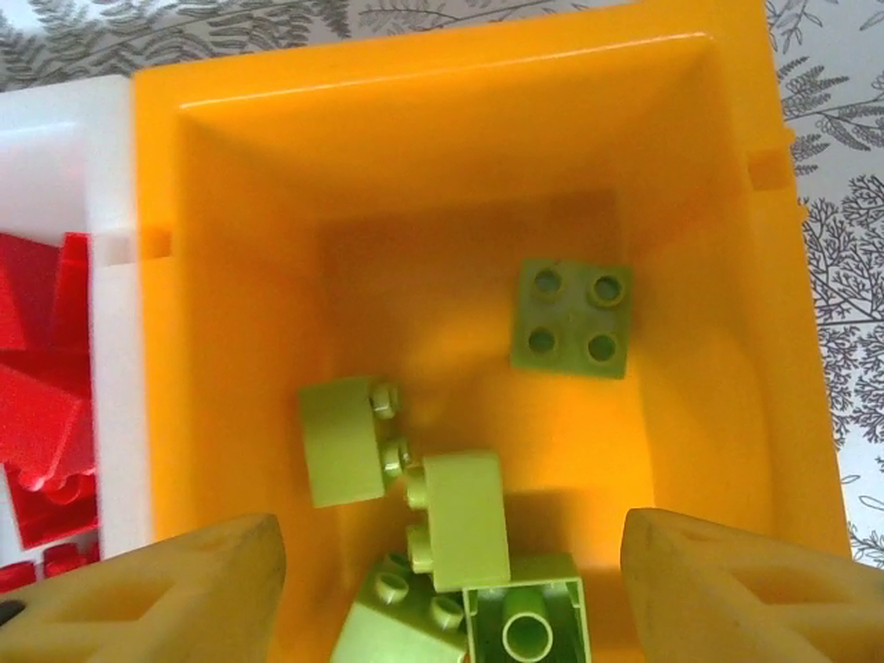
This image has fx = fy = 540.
Q: If the items were listed from top to bottom as they appear in the image, would the small light green lego at 575,304 come after the green brick at 354,452?
A: no
Q: Coming at the green brick at 354,452 from the same side as the small light green lego at 575,304: is that the right or left in the camera image?
A: right
Q: If this photo were printed on thin paper and viewed through the back against a light, would the small light green lego at 575,304 appear to the left or right of the green brick at 354,452?
A: left
